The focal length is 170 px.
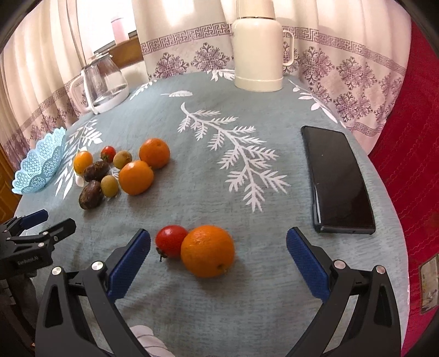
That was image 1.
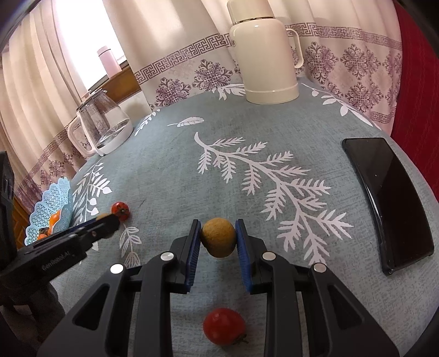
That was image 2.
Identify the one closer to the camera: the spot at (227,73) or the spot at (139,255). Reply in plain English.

Depth-wise, of the spot at (227,73) and the spot at (139,255), the nearer is the spot at (139,255).

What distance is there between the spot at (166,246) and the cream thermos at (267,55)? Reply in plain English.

In the real scene, the spot at (166,246) and the cream thermos at (267,55) are separated by 13 inches, point to point.

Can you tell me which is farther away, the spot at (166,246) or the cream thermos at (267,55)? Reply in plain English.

From the camera's viewpoint, the farther of the spot at (166,246) and the cream thermos at (267,55) is the cream thermos at (267,55).

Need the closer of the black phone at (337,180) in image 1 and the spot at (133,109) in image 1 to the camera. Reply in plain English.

Between the black phone at (337,180) in image 1 and the spot at (133,109) in image 1, the one that comes first in depth is the black phone at (337,180) in image 1.

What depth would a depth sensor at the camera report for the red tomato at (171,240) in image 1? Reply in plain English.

Relative to the camera, the red tomato at (171,240) in image 1 sits at a depth of 5 inches.

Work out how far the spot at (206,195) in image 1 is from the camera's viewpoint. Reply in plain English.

The camera is separated from the spot at (206,195) in image 1 by 7 inches.

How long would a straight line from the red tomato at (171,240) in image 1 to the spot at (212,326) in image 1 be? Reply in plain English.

In the real scene, the red tomato at (171,240) in image 1 and the spot at (212,326) in image 1 are separated by 3 inches, point to point.

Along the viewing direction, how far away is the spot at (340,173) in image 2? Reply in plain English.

The distance between the lens and the spot at (340,173) in image 2 is 6 inches.

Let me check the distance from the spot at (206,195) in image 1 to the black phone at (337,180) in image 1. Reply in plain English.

The Euclidean distance from the spot at (206,195) in image 1 to the black phone at (337,180) in image 1 measures 6 inches.

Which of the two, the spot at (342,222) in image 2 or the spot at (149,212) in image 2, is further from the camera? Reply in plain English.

Between the spot at (149,212) in image 2 and the spot at (342,222) in image 2, the one that lies farther from the camera is the spot at (149,212) in image 2.

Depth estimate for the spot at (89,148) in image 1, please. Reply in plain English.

The spot at (89,148) in image 1 is at a depth of 11 inches.

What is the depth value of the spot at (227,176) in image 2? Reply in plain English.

Measured from the camera, the spot at (227,176) in image 2 is 8 inches away.

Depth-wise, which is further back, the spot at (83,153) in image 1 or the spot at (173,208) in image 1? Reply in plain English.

Between the spot at (83,153) in image 1 and the spot at (173,208) in image 1, the greater distance from the camera belongs to the spot at (83,153) in image 1.

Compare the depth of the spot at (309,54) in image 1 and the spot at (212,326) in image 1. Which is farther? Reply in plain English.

Given the spot at (309,54) in image 1 and the spot at (212,326) in image 1, the farther one from the lens is the spot at (309,54) in image 1.

